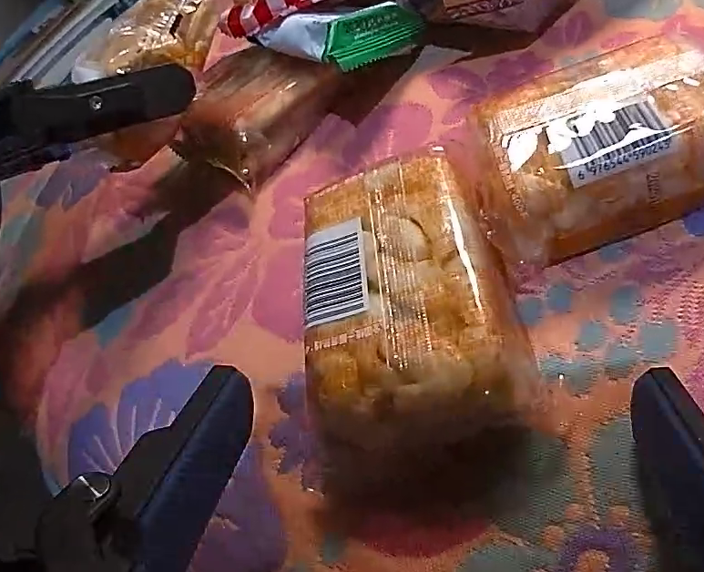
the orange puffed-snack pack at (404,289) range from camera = 0.128 meters
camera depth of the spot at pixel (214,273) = 0.220 meters
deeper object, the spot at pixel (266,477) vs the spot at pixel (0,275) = The spot at pixel (0,275)
